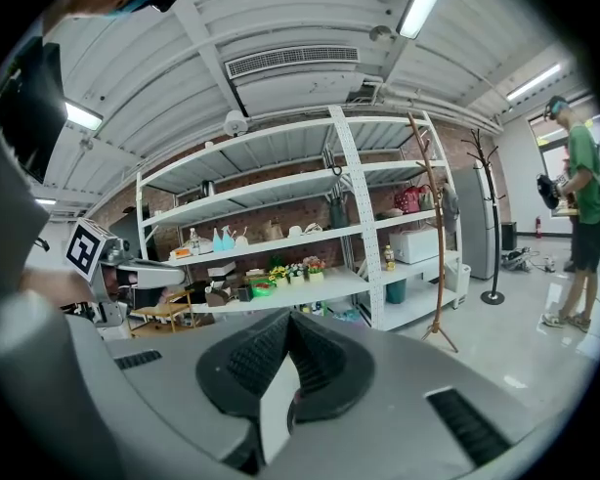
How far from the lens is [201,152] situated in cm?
93.6

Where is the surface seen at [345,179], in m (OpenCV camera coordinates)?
(0.382, -0.506, 1.166)

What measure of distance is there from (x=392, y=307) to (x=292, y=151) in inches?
70.71

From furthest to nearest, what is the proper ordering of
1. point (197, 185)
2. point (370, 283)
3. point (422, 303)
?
point (197, 185) > point (422, 303) > point (370, 283)

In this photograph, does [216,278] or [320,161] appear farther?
[320,161]

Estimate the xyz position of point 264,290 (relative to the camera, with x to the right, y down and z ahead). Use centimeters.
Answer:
(-28.0, 40.3, 111.9)

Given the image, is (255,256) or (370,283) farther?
(255,256)

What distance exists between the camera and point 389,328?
3.262ft

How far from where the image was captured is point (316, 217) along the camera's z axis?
63.79 inches

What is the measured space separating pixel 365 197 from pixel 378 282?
0.61 metres

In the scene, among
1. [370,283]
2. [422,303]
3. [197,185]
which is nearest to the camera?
[370,283]

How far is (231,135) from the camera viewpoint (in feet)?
3.57

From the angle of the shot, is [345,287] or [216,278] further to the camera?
[216,278]

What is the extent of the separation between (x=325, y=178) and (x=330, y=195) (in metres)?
0.58

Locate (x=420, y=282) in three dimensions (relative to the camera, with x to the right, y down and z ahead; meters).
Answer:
(1.478, 0.514, 1.504)

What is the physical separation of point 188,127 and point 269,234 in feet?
6.71

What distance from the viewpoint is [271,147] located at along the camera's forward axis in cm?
115.8

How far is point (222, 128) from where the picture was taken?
1.43 metres

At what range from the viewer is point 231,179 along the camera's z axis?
157.2cm

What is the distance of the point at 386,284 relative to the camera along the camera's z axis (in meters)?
1.30

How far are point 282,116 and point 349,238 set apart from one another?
5.399ft

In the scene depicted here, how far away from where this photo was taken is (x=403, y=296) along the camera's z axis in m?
1.24

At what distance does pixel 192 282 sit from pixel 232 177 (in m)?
1.40
